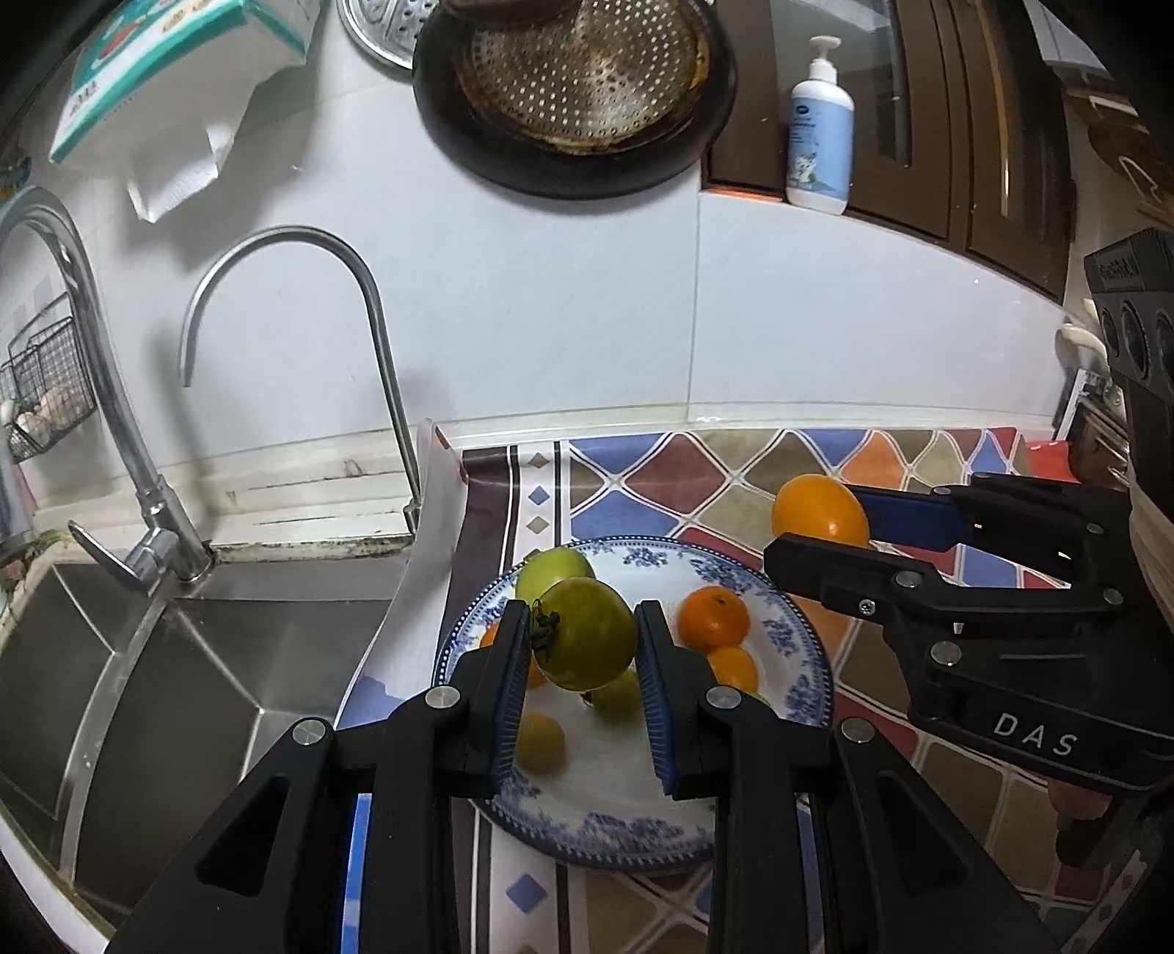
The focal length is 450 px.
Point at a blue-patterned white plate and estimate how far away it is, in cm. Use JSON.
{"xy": [605, 813], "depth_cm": 16.8}
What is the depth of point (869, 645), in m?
0.239
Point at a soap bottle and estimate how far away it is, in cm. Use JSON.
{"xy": [805, 183], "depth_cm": 28.7}
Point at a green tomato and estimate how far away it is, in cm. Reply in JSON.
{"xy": [585, 637], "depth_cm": 10.3}
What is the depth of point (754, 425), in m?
0.390
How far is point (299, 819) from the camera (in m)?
0.044
